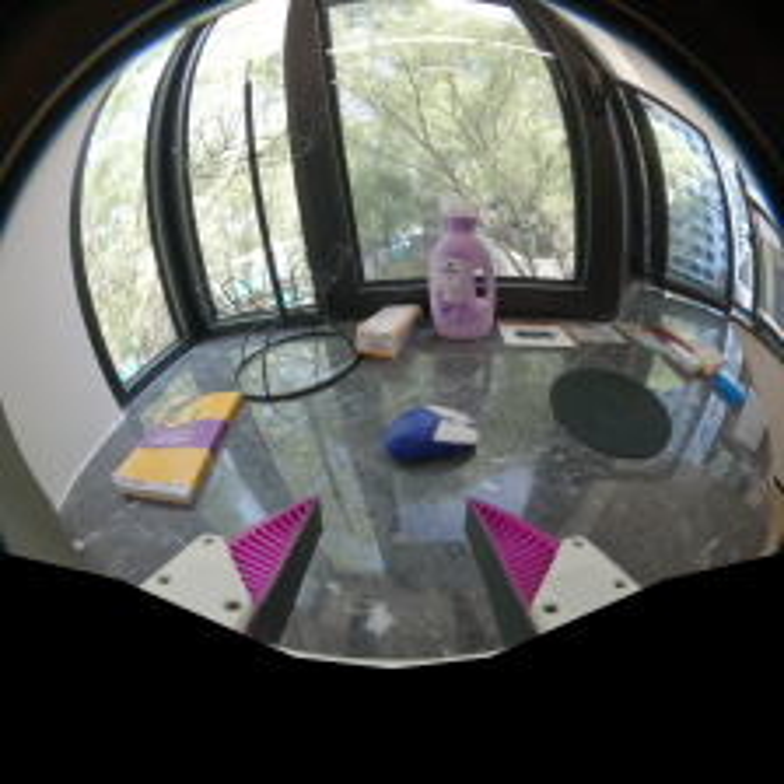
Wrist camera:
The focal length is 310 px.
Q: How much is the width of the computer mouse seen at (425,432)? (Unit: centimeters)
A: 5.4 centimeters
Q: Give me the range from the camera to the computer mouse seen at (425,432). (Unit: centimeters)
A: 32.4 centimeters
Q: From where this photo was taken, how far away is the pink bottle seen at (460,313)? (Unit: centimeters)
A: 55.8 centimeters
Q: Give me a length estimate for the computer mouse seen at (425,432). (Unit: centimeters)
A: 10.3 centimeters
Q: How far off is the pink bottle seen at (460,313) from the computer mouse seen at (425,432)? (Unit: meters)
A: 0.316 meters
